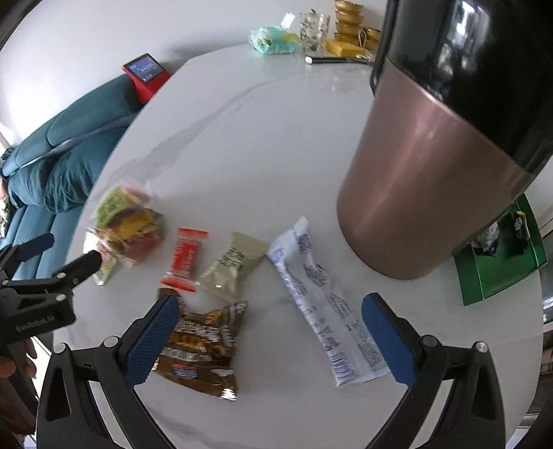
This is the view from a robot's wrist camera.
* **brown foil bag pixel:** (203, 345)
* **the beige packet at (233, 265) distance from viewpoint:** 0.179 m.
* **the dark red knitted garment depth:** Not in the image.
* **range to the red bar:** 0.187 m.
